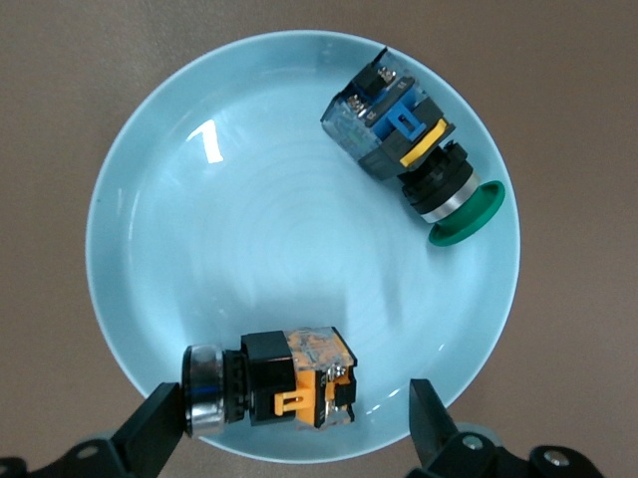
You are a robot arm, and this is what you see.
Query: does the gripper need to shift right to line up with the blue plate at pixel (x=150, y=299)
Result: no
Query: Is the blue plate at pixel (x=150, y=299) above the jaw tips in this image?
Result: yes
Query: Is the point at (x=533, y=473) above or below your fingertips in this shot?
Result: below
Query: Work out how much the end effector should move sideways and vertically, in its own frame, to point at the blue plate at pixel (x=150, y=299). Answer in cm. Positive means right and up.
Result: -6.7, 3.6
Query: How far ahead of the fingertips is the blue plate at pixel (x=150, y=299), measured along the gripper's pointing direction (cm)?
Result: 1.1
